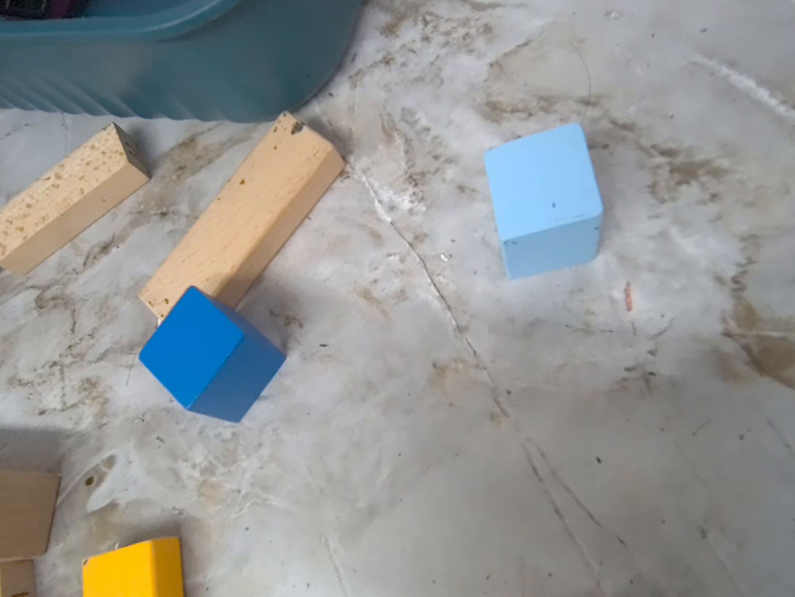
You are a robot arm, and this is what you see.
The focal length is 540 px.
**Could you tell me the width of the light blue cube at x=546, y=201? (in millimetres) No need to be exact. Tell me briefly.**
The true width of the light blue cube at x=546, y=201 is 29 millimetres.

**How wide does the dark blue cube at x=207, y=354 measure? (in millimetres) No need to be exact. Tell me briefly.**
In reality, the dark blue cube at x=207, y=354 is 40 millimetres wide.

